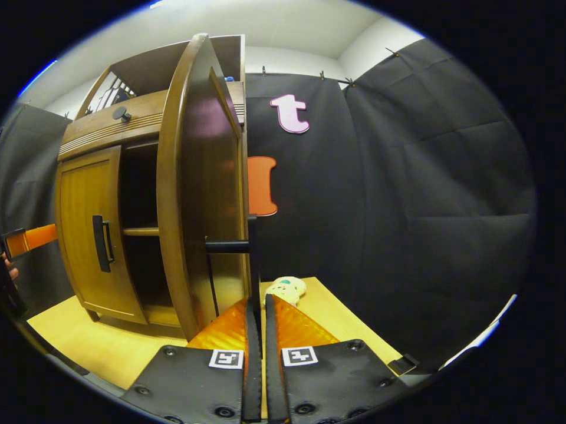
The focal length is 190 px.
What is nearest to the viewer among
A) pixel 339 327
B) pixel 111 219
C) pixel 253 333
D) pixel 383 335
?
pixel 253 333

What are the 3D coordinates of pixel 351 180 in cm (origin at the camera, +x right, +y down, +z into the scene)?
(36.5, -18.7, 93.7)

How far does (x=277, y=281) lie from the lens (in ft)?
2.23

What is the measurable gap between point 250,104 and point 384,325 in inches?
61.93

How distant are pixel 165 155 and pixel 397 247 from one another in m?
1.02

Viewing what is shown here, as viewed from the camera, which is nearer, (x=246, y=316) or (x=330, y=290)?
(x=246, y=316)

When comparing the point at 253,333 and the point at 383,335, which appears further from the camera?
the point at 383,335

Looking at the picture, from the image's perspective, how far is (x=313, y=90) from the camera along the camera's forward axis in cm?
90.9

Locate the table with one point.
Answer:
(111, 347)

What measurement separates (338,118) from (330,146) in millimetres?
228

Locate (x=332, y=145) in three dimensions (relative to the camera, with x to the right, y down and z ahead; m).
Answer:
(0.272, -0.400, 0.926)

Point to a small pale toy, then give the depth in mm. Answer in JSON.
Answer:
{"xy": [286, 290], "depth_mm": 603}

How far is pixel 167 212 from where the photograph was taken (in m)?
0.09

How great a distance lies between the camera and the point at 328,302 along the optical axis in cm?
61.5

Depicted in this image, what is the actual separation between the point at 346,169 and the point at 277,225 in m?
0.49

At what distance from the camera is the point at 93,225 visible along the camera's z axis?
24.9 cm

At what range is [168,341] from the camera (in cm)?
36.2

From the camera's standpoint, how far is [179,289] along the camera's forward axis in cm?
9.5

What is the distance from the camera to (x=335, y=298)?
25.36 inches
